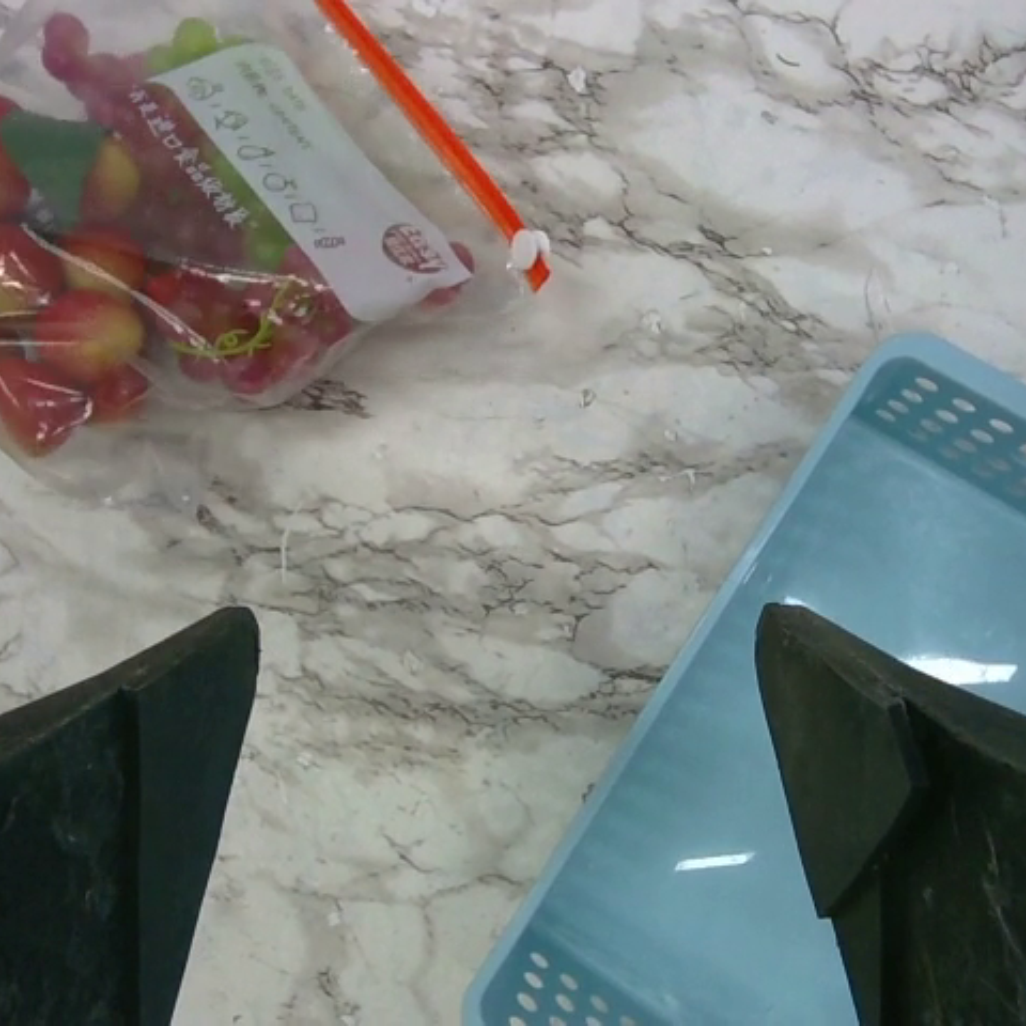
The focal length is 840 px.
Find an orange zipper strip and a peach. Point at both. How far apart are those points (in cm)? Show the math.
Orange zipper strip: pixel (392, 75), depth ~ 35.8 cm
Peach: pixel (86, 332), depth ~ 33.1 cm
Difference across the image ~ 16.4 cm
Depth difference = 35.8 - 33.1 = 2.7 cm
Straight-line distance = sqrt(difference across the image**2 + depth difference**2) = sqrt(16.4**2 + 2.7**2) = 16.6 cm
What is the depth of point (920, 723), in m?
0.09
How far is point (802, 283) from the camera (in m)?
0.38
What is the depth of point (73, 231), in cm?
32.4
